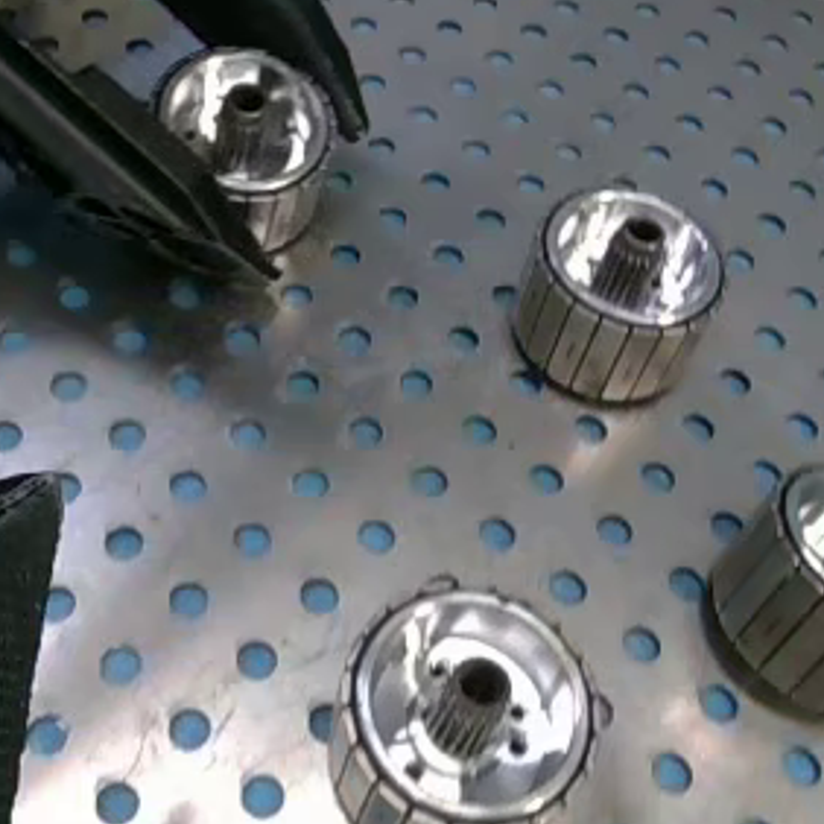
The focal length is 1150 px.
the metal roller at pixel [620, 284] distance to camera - 8.3 inches.
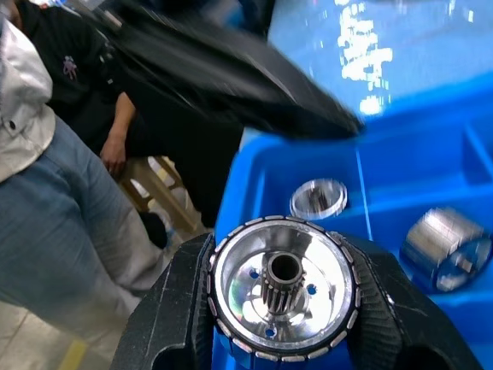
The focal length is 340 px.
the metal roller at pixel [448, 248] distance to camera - 5.3 inches.
